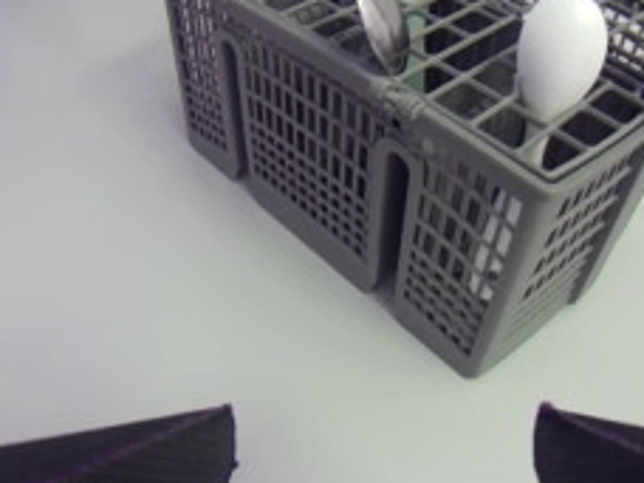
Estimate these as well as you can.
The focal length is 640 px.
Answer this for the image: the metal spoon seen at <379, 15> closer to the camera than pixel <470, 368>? yes
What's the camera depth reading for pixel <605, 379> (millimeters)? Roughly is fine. 260 mm
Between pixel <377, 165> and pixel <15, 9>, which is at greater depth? pixel <15, 9>
